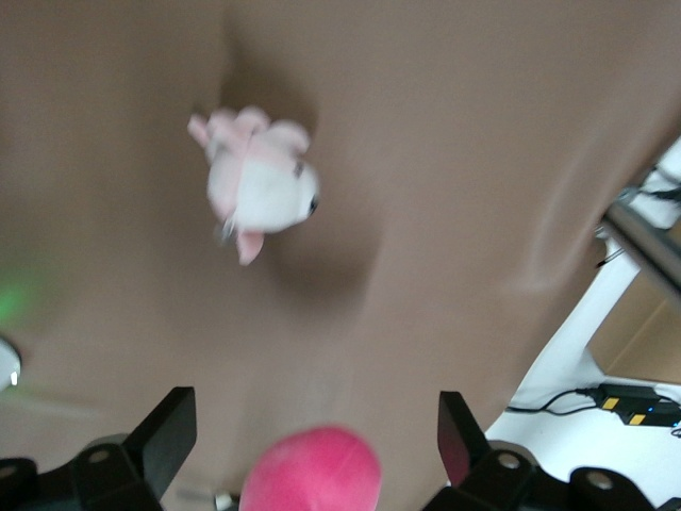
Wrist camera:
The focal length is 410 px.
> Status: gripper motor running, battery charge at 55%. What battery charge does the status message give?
The battery charge is 55%.
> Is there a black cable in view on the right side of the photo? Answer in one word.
Yes
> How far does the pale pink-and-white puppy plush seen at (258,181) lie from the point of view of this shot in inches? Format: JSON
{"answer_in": 16.0}
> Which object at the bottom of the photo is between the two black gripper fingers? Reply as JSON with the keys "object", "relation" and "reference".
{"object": "bright pink rounded object", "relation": "between", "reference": "black gripper fingers"}
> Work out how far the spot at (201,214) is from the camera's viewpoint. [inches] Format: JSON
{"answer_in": 23.5}
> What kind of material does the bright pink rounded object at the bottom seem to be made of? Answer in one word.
Fabric
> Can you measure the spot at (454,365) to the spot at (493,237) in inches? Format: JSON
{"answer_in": 11.1}
